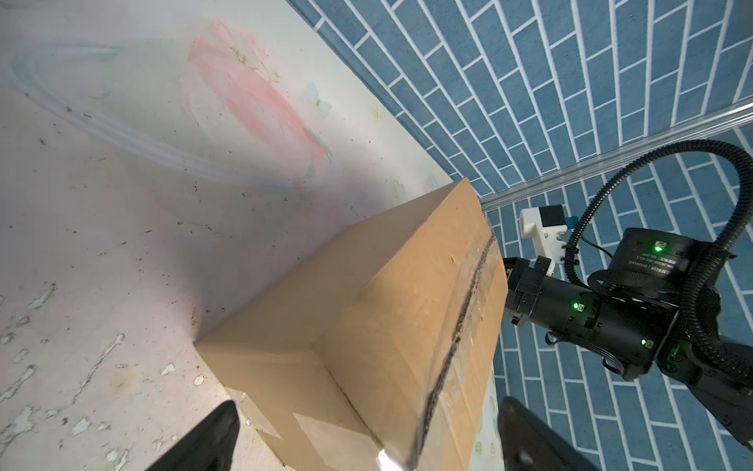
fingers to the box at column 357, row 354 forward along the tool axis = 1.9 cm.
